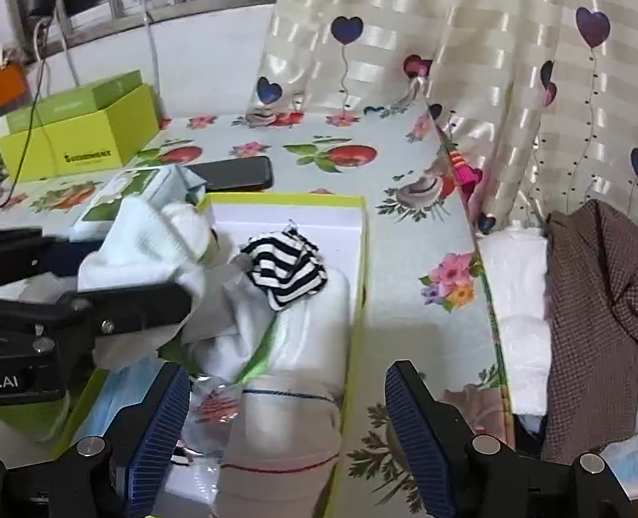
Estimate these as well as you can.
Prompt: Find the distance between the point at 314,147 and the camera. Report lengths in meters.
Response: 0.512 m, roughly.

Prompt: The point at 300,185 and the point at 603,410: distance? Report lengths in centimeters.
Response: About 48.0 cm, straight-line.

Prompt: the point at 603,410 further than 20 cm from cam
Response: yes

